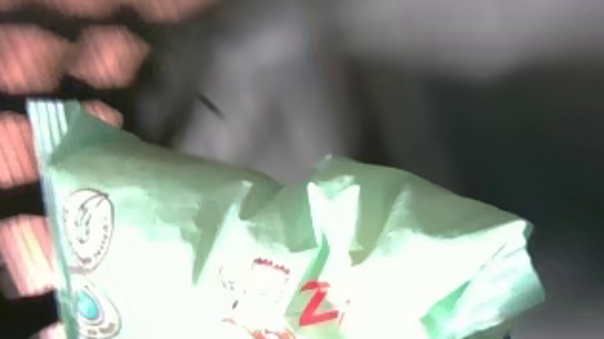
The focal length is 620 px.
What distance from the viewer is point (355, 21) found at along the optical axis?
0.635 ft

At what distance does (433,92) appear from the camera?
0.599 feet

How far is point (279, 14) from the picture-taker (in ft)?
0.683

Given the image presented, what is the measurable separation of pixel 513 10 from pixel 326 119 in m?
0.070

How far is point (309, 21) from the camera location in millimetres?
202

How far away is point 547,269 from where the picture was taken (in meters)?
0.170

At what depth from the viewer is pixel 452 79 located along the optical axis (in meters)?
0.178

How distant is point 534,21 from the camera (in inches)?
6.37

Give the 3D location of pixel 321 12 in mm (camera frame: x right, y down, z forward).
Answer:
(7, -50, 200)

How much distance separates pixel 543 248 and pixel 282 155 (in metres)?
0.093

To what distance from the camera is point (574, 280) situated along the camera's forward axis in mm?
166

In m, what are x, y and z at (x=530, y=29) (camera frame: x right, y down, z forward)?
(0.063, -0.039, 0.163)

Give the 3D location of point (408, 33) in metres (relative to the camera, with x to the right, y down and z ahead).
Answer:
(0.032, -0.041, 0.184)

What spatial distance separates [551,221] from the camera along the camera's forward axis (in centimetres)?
16.8
